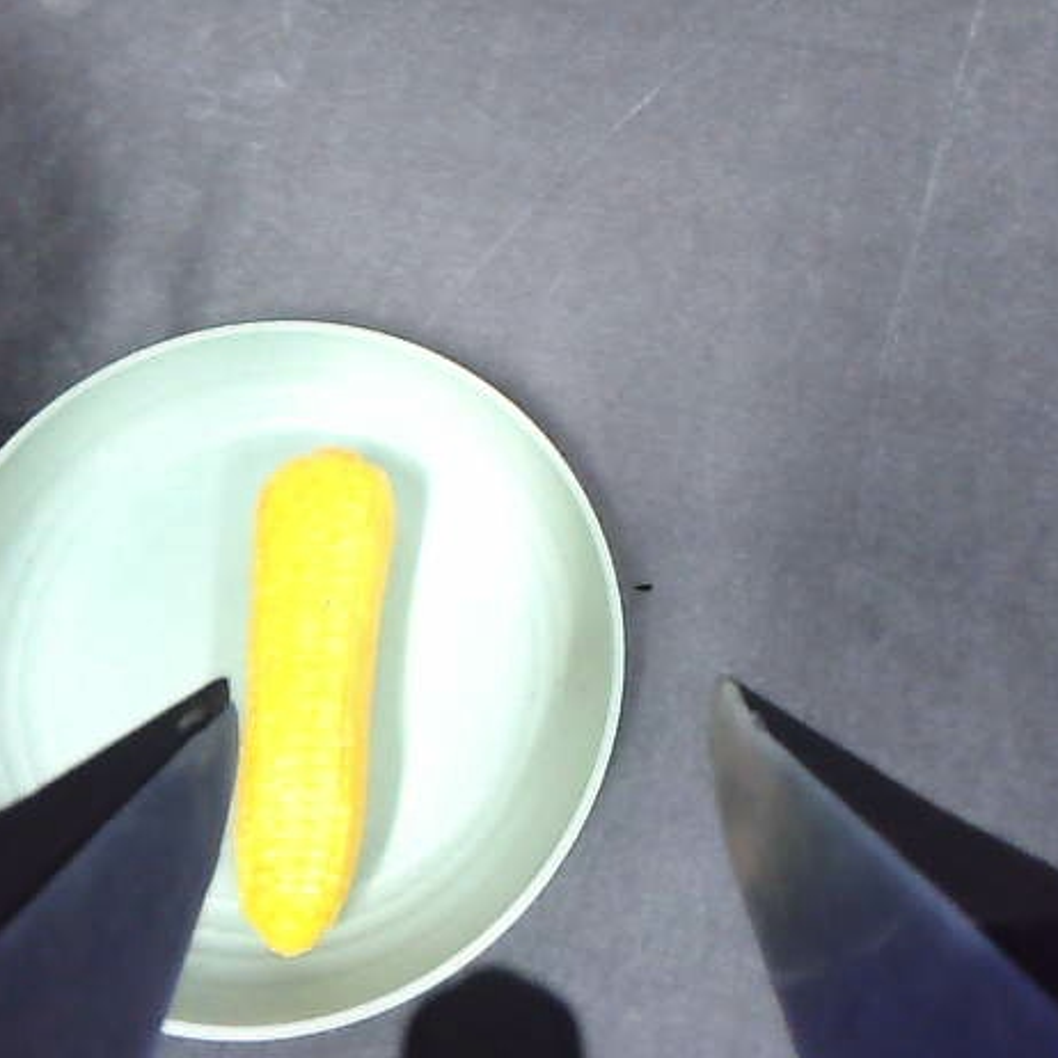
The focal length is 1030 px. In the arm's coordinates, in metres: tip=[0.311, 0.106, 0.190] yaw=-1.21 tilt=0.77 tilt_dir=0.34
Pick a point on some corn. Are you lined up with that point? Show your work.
Corn: at (317, 692)
Going straight down, the gripper lands at: (454, 834)
Gap right in the picture: about -0.038 m
Gap up in the picture: about 0.032 m
Picture right, in the arm's axes = (cos(yaw), sin(yaw)) = (cos(-1.21), sin(-1.21)) = (0.353, -0.936)
Picture up, in the arm's axes = (-sin(yaw), cos(yaw)) = (0.936, 0.353)
Move = gap right * picture right + gap up * picture up = -0.038 * (0.353, -0.936) + 0.032 * (0.936, 0.353) = (0.017, 0.047) m
Target = tip + move = (0.311, 0.106) + (0.017, 0.047) = (0.328, 0.153) m
Distance to move = sqrt(0.017^2 + 0.047^2) = 0.050 m
Lined up (within 0.02 m)? 0.050 >= 0.02, so no
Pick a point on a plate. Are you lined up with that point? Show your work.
Plate: at (72, 603)
Going straight down, the gripper lands at: (454, 834)
Gap right in the picture: about -0.117 m
Gap up in the picture: about 0.066 m
Picture right, in the arm's axes = (cos(yaw), sin(yaw)) = (cos(-1.21), sin(-1.21)) = (0.353, -0.936)
Picture up, in the arm's axes = (-sin(yaw), cos(yaw)) = (0.936, 0.353)
Move = gap right * picture right + gap up * picture up = -0.117 * (0.353, -0.936) + 0.066 * (0.936, 0.353) = (0.020, 0.133) m
Target = tip + move = (0.311, 0.106) + (0.020, 0.133) = (0.331, 0.239) m
Distance to move = sqrt(0.020^2 + 0.133^2) = 0.134 m
Lined up (within 0.02 m)? 0.134 >= 0.02, so no
